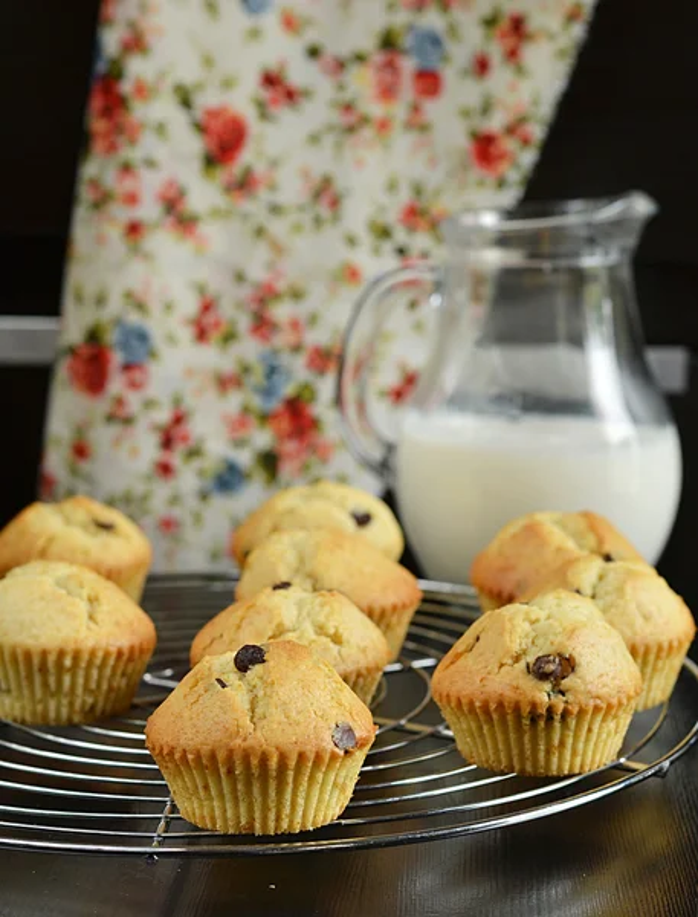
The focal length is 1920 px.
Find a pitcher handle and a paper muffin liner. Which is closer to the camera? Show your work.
Pitcher handle: at (361, 367), depth: about 89.7 cm
Paper muffin liner: at (260, 789), depth: about 58.6 cm
Compare the depths: 58.6 < 89.7
Closer to the camera: paper muffin liner
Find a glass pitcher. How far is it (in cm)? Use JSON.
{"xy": [521, 382], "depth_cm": 83.1}
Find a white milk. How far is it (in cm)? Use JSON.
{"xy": [530, 479], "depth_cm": 81.3}
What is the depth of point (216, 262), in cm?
117.4
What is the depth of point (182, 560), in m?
1.21
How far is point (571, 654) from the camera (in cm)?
62.6
